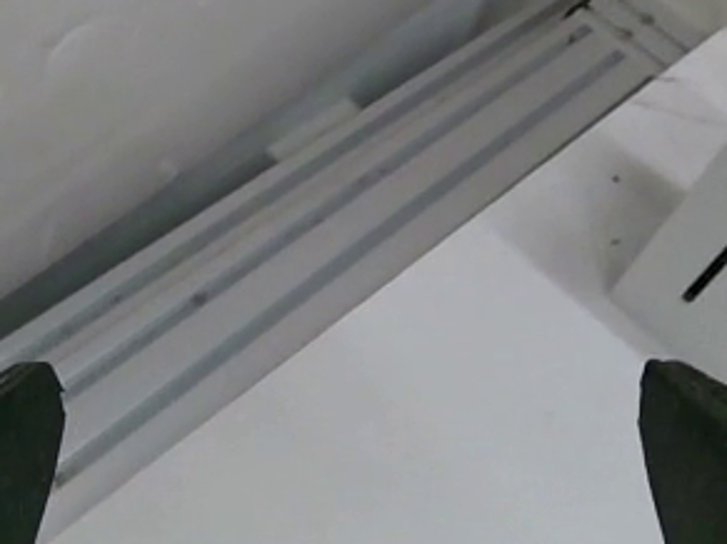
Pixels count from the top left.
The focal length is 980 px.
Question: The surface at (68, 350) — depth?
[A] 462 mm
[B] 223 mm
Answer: [A]

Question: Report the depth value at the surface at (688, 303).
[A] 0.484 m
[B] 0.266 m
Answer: [A]

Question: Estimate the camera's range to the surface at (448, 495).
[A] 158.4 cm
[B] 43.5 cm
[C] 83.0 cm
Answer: [B]

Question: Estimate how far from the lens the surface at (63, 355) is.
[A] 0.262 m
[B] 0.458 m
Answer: [B]

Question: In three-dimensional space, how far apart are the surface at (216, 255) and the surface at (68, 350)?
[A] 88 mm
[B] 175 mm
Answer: [A]

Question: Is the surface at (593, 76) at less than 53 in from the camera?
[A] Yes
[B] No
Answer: [A]

